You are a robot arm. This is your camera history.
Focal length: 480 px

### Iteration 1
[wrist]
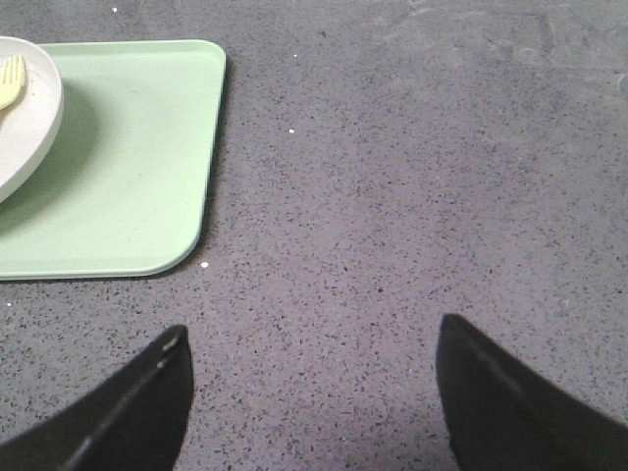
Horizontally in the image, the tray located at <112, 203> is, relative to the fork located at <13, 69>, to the right.
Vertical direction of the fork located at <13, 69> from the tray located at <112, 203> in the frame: up
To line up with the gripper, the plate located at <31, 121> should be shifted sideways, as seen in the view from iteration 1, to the right.
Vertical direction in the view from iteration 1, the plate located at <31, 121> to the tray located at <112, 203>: down.

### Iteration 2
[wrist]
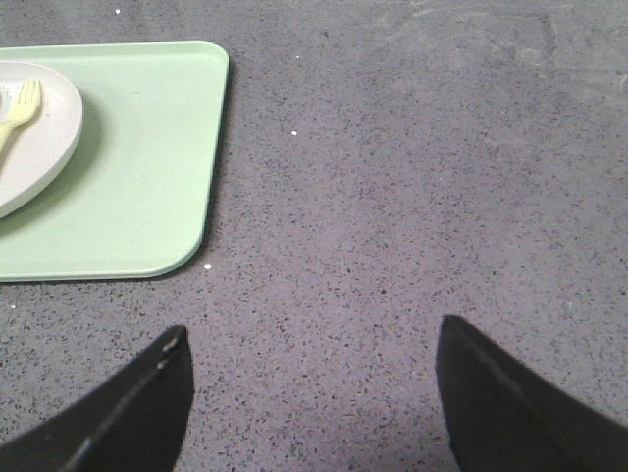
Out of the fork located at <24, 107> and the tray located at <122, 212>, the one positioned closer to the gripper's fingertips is the tray.
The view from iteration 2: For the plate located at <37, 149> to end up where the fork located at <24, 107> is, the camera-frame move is 27 millimeters left, 41 millimeters up and 29 millimeters forward.
